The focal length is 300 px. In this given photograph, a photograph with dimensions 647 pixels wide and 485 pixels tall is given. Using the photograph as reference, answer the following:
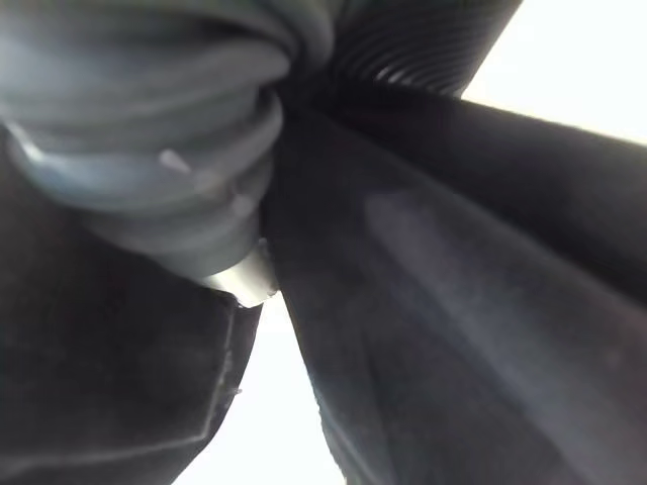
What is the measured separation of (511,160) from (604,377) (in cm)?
4.5

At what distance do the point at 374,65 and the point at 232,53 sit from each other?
0.06 meters

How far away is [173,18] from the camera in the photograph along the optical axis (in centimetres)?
3.8

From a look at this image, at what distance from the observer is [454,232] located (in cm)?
6.4

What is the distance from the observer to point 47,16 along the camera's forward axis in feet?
0.11

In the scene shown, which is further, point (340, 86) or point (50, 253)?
point (340, 86)

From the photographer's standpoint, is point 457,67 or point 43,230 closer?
point 43,230

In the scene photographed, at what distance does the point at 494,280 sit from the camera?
0.06 metres

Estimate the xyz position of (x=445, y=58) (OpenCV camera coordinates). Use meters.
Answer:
(0.038, -0.057, 0.089)

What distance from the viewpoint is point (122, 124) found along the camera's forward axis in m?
0.04

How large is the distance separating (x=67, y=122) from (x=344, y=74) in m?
0.07

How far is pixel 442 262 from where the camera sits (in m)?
0.06

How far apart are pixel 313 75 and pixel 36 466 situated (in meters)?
0.09

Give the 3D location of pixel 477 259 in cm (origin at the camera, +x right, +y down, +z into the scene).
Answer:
(3.2, 0.1, 6.1)

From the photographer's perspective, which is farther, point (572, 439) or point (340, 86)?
point (340, 86)

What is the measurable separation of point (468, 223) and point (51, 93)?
0.07 meters

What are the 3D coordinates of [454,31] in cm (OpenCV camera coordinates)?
(4.3, -6.8, 9.3)

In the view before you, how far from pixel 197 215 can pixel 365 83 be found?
0.194ft

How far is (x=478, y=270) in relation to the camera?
6.0 cm

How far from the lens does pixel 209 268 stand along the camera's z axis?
7.3cm

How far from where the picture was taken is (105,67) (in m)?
0.04
